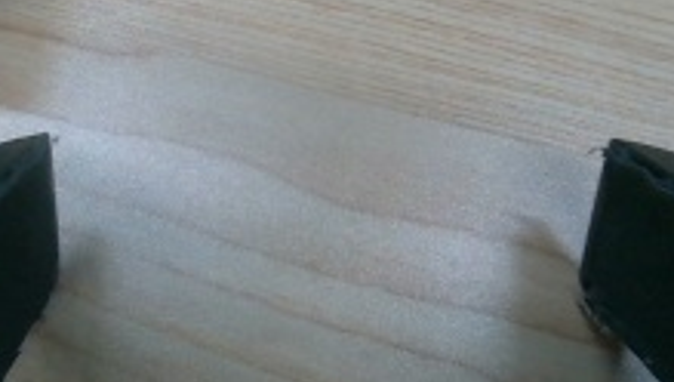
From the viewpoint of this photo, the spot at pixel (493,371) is 100 mm away.
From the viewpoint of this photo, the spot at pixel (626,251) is 85 mm away.
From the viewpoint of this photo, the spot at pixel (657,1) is 132 mm away.
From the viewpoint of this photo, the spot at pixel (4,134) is 106 mm away.
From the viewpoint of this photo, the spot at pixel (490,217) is 110 mm away.
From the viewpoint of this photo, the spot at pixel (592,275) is 101 mm away.
